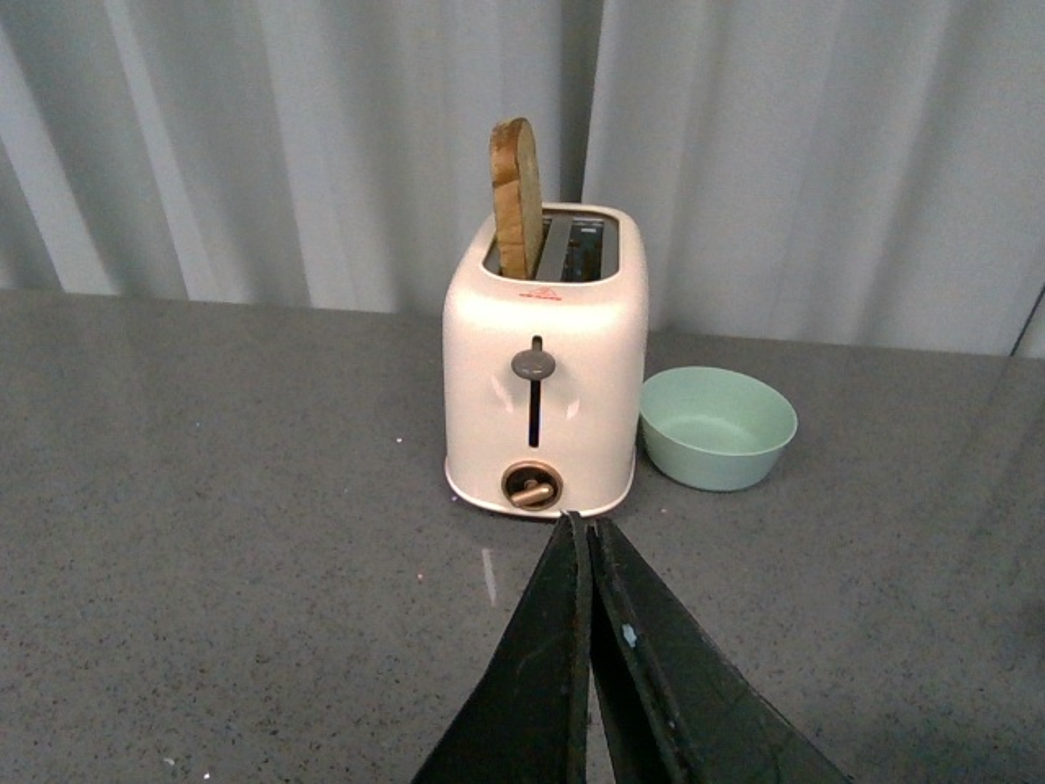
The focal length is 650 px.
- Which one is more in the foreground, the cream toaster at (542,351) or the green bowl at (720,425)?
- The cream toaster.
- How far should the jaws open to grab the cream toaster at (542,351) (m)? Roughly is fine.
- 0.12 m.
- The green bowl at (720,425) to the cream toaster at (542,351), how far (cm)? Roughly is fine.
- 26 cm.
